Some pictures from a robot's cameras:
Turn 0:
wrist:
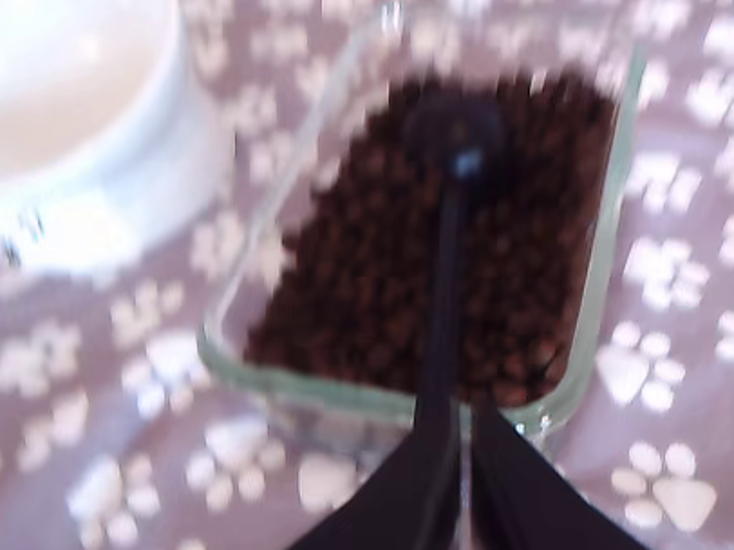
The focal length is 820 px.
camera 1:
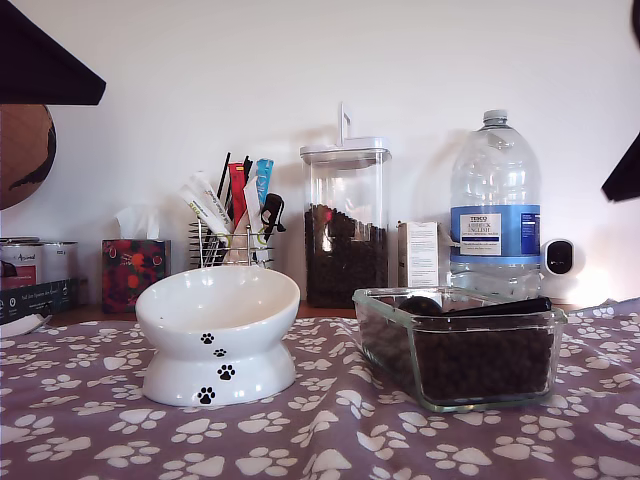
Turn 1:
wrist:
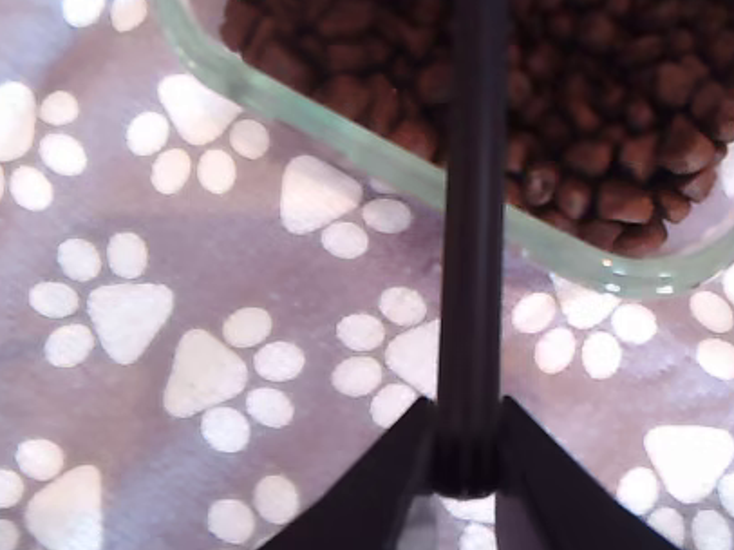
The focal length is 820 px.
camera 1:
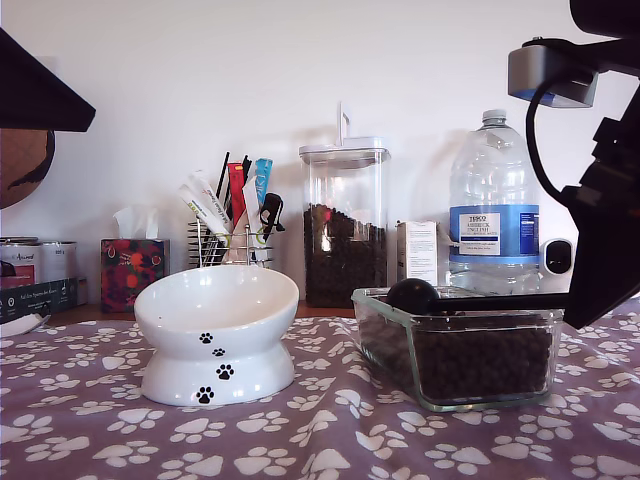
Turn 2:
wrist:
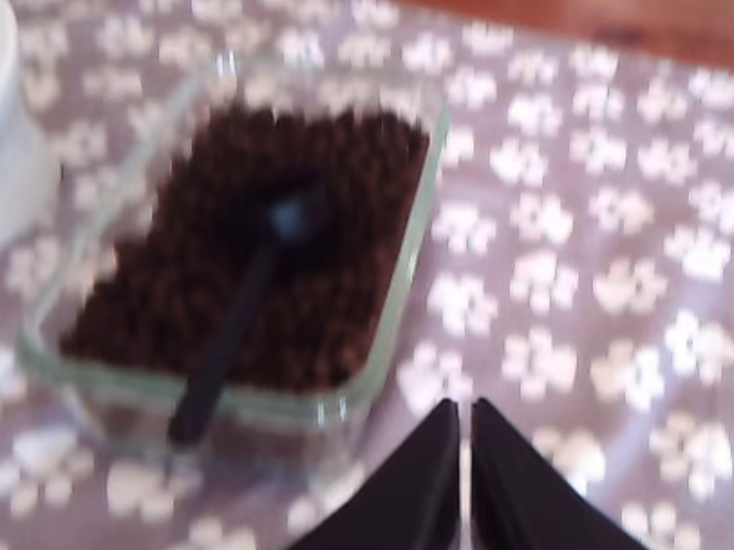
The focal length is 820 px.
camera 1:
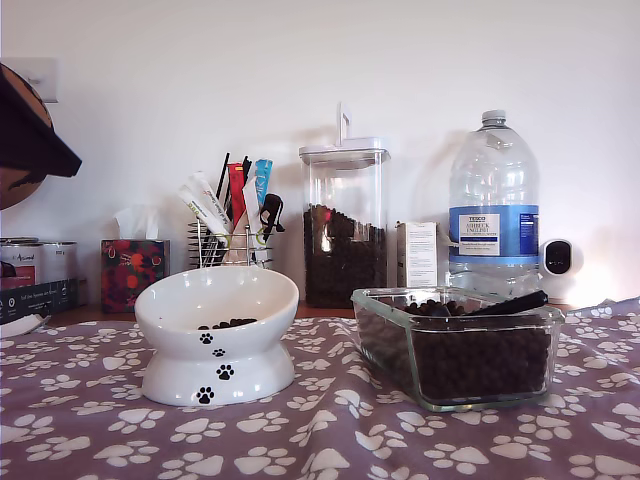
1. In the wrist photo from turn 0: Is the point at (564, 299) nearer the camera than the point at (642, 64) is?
Yep.
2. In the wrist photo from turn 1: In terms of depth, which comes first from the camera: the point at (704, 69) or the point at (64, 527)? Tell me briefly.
It looks like the point at (704, 69) is nearer.
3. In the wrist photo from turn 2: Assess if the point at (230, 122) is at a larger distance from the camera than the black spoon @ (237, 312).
Yep.
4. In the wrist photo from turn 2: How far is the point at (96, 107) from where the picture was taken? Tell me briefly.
I'd estimate 45.3 centimeters.
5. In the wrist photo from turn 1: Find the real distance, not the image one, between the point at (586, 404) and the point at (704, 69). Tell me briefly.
Roughly 8.1 centimeters in a straight line.
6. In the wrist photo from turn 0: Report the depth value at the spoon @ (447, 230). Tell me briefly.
It's about 26.4 centimeters away.
